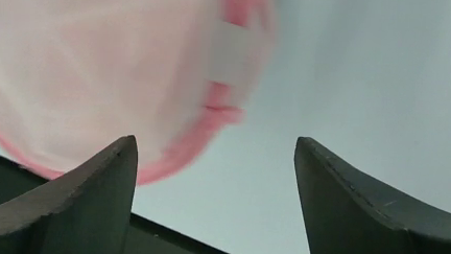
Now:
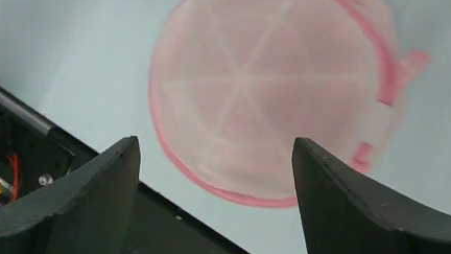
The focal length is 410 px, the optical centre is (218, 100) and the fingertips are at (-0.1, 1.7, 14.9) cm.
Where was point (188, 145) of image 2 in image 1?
[8, 122]
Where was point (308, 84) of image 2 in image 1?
[132, 14]
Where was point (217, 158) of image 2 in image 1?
[44, 132]
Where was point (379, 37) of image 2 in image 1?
out of view
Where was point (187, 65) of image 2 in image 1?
out of view
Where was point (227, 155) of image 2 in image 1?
[53, 126]
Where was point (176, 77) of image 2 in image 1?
out of view
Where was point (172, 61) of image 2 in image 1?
out of view
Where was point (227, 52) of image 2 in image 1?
out of view
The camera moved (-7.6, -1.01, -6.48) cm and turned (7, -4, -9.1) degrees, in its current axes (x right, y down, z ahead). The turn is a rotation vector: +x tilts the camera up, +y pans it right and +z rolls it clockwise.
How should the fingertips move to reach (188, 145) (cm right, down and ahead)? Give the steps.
In image 1: (8, 122)
Lens distortion: small
Without the rotation = (8, 122) rotated by (-7, 4, 9.1) degrees = (36, 140)
Parallax in x = 36 - 188 = -152 px
Pixels from centre = 36 - 218 = -182 px
Depth = (focal length * move right - pixels from centre * move ahead) / parallax = (410 * (-7.6) - (-182) * (-6.48)) / (-152) = (-3116 - 1179.36) / (-152) = -4295.36 / (-152) = 28.3 cm
Right of the camera = (x - centre x) * depth / focal length = (188 - 218) * 28.3 / 410 = -2.1 cm
Down from the camera = (y - centre y) * depth / focal length = (145 - 100) * 28.3 / 410 = 3.1 cm
From the fingertips = (right, down, depth) - fingertips = (-2.1, 3.1, 28.3) - (-0.1, 1.7, 14.9) = (-2.0, 1.4, 13.4) cm
Would the fingertips close on that exact spot? no
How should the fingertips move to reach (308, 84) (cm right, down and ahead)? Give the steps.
In image 1: (132, 14)
Lens distortion: small
Without the rotation = (132, 14) rotated by (-7, 4, 9.1) degrees = (173, 56)
Parallax in x = 173 - 308 = -135 px
Pixels from centre = 173 - 218 = -45 px
Depth = (focal length * move right - pixels from centre * move ahead) / parallax = (410 * (-7.6) - (-45) * (-6.48)) / (-135) = (-3116 - 291.6) / (-135) = -3407.6 / (-135) = 25.2 cm
Right of the camera = (x - centre x) * depth / focal length = (308 - 218) * 25.2 / 410 = 5.5 cm
Down from the camera = (y - centre y) * depth / focal length = (84 - 100) * 25.2 / 410 = -1.0 cm
From the fingertips = (right, down, depth) - fingertips = (5.5, -1.0, 25.2) - (-0.1, 1.7, 14.9) = (5.6, -2.7, 10.3) cm
Would the fingertips close on that exact spot? no
